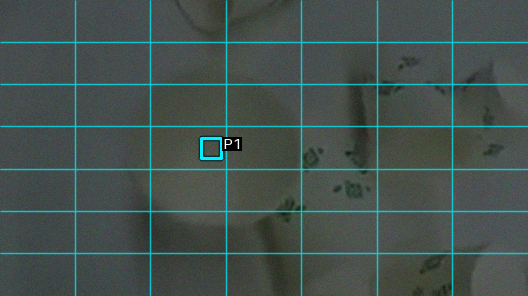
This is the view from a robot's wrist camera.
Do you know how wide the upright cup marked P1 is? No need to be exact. Around 7 centimetres.
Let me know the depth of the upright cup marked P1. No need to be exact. Around 18 centimetres.
